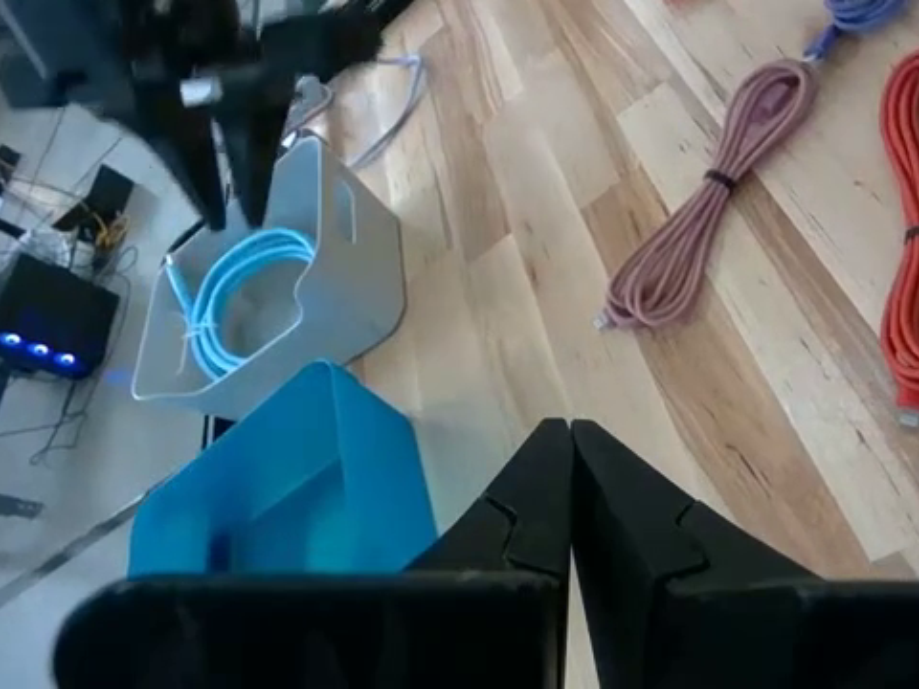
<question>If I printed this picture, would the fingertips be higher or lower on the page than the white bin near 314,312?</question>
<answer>In the picture, the fingertips appear lower than the white bin near 314,312.</answer>
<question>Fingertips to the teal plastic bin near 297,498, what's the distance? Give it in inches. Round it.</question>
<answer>14 inches from the fingertips.</answer>
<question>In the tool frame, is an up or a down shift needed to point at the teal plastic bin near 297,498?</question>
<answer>Move down.</answer>
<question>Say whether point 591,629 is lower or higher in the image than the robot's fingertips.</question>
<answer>Point 591,629 is lower in the image.</answer>
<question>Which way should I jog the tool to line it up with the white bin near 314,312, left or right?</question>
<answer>I'm going with left.</answer>
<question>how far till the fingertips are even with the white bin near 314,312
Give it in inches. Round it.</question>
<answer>11 inches from the fingertips.</answer>
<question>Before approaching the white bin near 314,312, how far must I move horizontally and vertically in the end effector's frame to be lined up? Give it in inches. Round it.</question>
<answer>Shift 5 inches left and 2 inches down.</answer>
